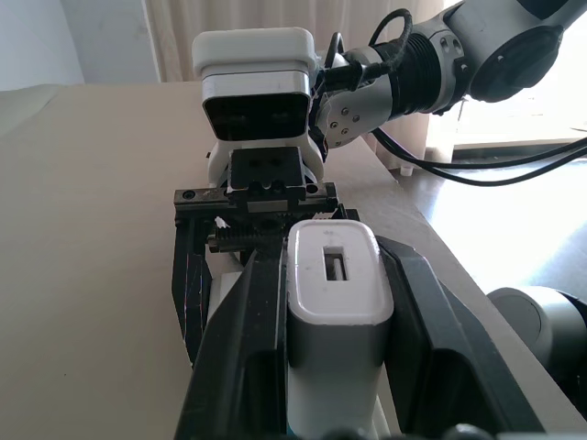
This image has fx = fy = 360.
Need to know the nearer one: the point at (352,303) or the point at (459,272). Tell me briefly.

The closer one is the point at (352,303).

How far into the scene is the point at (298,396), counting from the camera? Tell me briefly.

It's about 85 millimeters away.

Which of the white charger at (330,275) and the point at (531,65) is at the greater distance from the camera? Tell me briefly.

The point at (531,65), it's more distant.

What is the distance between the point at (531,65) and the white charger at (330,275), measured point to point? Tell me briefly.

They're about 281 millimeters apart.

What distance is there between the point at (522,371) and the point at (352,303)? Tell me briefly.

I get 146 millimeters.

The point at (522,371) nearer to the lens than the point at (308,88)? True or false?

False

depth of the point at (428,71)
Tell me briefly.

Roughly 266 millimeters.

